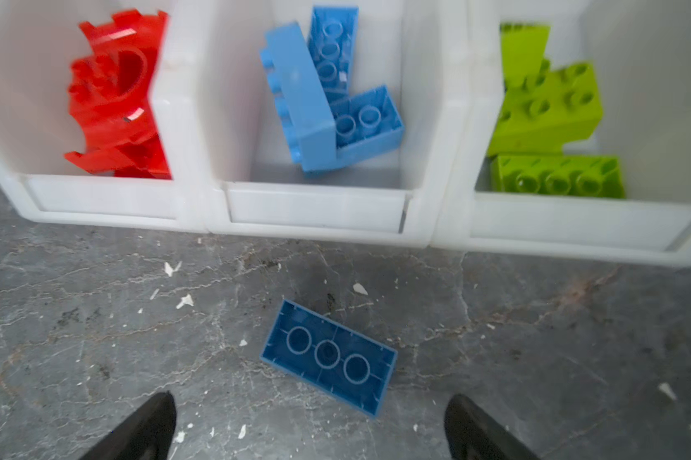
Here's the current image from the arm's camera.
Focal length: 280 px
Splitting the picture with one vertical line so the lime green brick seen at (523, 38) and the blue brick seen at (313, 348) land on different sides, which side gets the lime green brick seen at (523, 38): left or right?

right

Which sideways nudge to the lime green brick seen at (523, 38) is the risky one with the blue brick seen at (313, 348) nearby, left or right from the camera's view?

left

